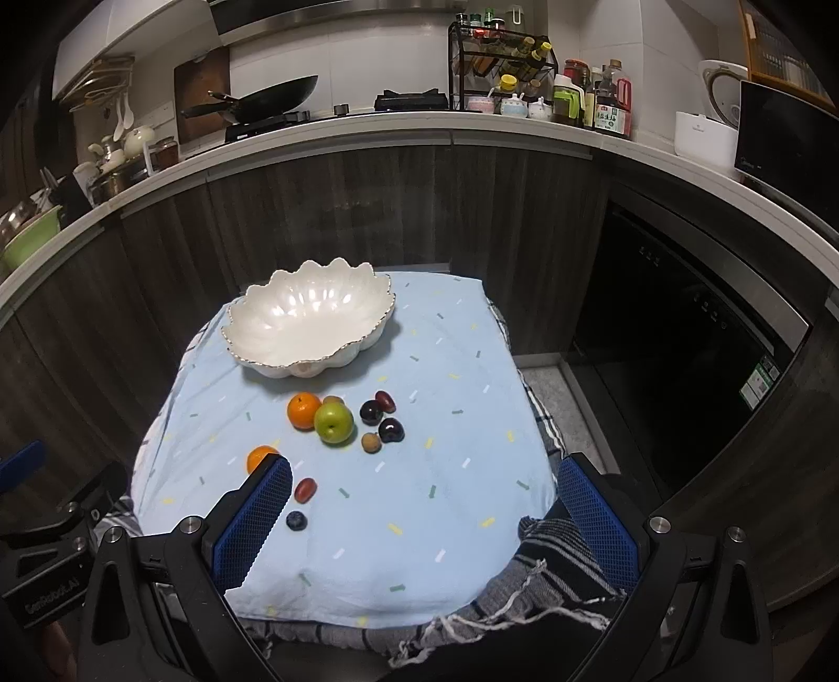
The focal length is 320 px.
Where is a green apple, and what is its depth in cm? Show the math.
Location: (333, 420)
Opposite edges: (334, 402), (334, 444)
Size in the image = 444 - 402 = 42 px
Real size ~ 4.8 cm
Distance = focal length * real size / size in the image = 320 * 4.8 / 42 = 36.6 cm
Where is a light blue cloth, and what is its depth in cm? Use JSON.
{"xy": [412, 526], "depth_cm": 29.0}
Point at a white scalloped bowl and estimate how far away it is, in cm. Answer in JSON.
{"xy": [313, 318], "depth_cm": 55.1}
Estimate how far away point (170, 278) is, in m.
0.710
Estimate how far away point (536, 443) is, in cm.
35.3
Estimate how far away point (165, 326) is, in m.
0.816
